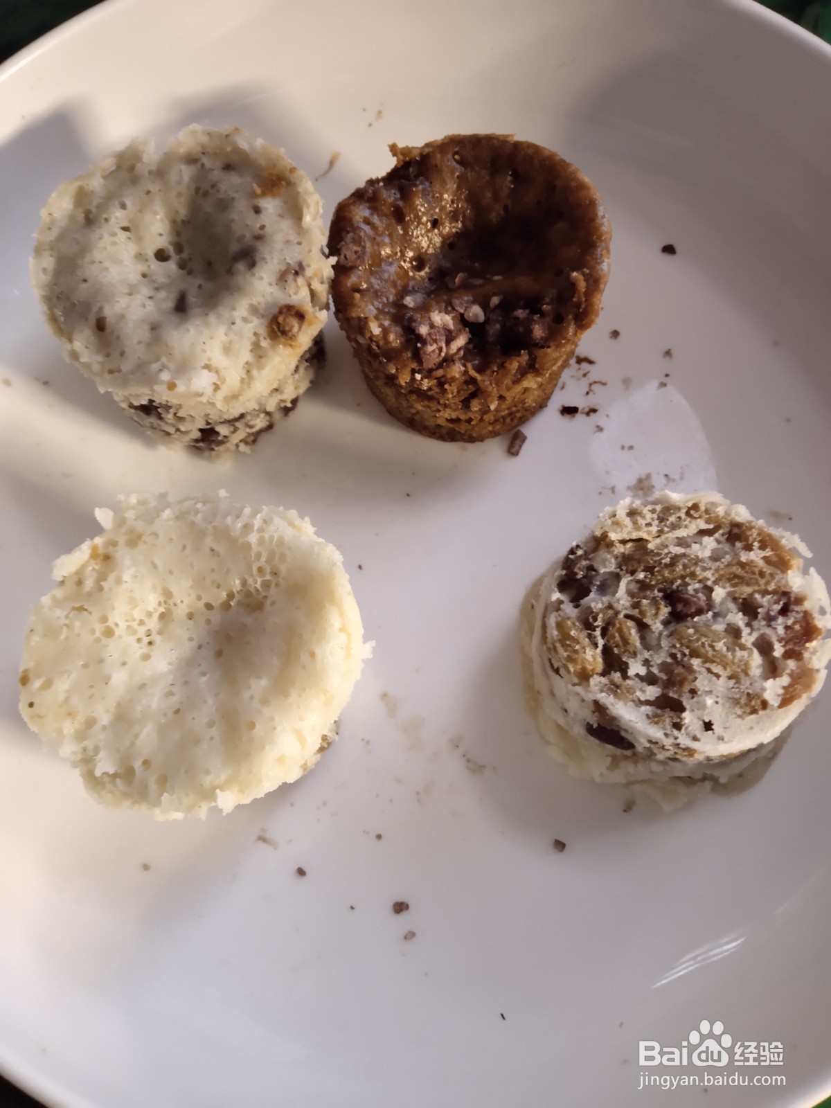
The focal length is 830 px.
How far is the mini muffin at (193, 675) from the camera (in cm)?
16.1
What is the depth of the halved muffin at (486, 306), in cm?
18.2
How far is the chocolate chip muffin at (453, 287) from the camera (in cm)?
18.2
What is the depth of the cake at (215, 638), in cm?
16.1
